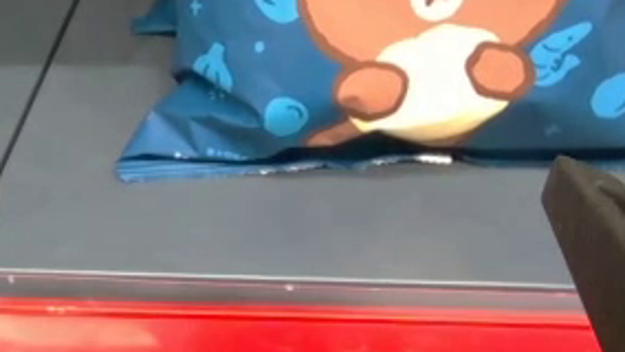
Question: Let me know the depth of the spot at (x=216, y=201). [cm]
Answer: The spot at (x=216, y=201) sits about 26.1cm away.

Question: whether the spot at (x=128, y=60) is farther from the viewer than the spot at (x=73, y=348)
Write 1 for yes and 0 for no.
Answer: 1

Question: Depth reading at the spot at (x=31, y=80)? [cm]
Answer: Maybe 32.1cm.

Question: Could you estimate how far the spot at (x=340, y=320) is from the camera? [cm]
Answer: The depth is 23.1cm.

Question: Which is at a greater distance from the camera, the spot at (x=91, y=73) or the spot at (x=293, y=267)?
Answer: Farther: the spot at (x=91, y=73)

Question: Now find how far the spot at (x=293, y=267) is from the spot at (x=128, y=60). [cm]
Answer: It's about 16.0cm.

